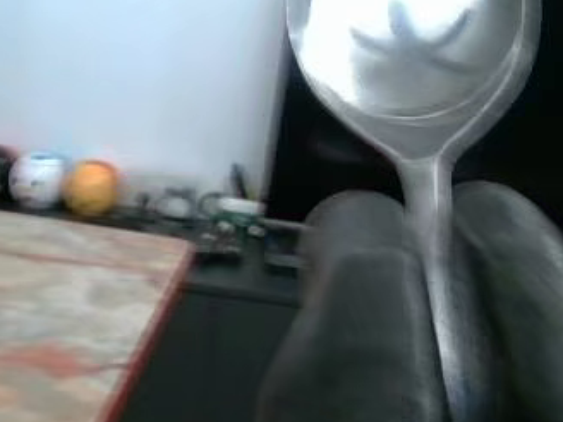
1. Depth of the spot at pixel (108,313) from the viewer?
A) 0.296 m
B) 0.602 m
B
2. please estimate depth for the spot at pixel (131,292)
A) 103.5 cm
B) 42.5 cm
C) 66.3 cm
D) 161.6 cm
C
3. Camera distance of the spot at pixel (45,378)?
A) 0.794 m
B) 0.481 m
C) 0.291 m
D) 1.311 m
B
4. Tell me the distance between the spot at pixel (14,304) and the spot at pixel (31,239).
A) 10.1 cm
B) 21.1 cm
B
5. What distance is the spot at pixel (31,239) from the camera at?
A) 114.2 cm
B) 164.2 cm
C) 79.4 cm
C
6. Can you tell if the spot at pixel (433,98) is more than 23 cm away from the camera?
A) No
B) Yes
A
